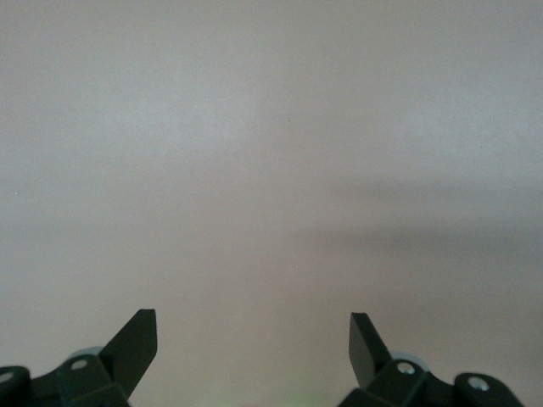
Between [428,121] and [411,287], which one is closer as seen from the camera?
[428,121]

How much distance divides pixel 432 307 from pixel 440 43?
18.73 inches

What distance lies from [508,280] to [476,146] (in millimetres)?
261

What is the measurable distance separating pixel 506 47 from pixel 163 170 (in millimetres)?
629

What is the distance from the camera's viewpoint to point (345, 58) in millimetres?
562

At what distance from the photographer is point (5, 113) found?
0.59 m

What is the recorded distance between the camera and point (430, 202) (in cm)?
59.5

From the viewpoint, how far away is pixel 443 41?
0.55 meters

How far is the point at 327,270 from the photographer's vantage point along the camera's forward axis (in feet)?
2.04

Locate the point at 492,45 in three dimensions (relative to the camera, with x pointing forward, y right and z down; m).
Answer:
(0.549, 0.368, -0.273)

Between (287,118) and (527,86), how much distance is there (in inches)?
16.26

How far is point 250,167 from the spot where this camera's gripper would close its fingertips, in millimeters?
454

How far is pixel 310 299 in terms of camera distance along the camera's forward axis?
0.63 m

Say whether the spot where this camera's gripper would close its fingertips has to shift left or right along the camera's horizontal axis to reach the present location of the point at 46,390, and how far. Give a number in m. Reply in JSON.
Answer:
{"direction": "left", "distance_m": 0.061}

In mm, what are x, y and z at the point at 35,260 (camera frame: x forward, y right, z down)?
(640, -469, 105)

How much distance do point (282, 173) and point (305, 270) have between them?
7.47 inches

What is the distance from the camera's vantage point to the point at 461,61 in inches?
21.86

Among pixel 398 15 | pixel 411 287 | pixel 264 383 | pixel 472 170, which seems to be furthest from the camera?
pixel 264 383

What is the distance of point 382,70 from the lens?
56.3 cm

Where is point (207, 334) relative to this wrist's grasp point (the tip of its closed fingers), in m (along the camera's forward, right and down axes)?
(0.488, -0.122, 0.191)

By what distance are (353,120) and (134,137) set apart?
1.295 ft

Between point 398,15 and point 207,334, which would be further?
point 207,334

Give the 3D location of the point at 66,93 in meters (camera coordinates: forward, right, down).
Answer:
(0.587, -0.374, -0.205)

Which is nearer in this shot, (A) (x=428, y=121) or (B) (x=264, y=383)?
(A) (x=428, y=121)

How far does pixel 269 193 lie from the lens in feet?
1.98

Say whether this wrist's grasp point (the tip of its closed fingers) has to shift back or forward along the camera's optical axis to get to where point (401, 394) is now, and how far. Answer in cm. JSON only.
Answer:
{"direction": "back", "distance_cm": 7.2}

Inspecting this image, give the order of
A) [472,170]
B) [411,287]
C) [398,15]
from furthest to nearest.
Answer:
[411,287]
[472,170]
[398,15]
